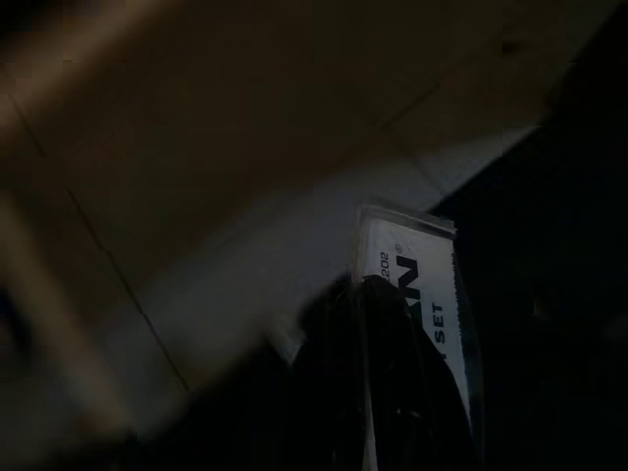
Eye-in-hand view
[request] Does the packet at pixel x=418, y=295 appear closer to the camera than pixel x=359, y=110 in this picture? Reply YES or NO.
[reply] YES
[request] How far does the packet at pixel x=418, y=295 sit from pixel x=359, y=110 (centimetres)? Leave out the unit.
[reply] 75.5
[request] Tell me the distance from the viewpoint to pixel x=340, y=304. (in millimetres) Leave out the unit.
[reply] 98
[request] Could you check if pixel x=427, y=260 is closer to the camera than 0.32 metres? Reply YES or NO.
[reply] YES
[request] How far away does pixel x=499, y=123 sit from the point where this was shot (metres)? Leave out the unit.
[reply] 0.806
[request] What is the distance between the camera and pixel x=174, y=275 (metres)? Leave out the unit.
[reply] 0.814
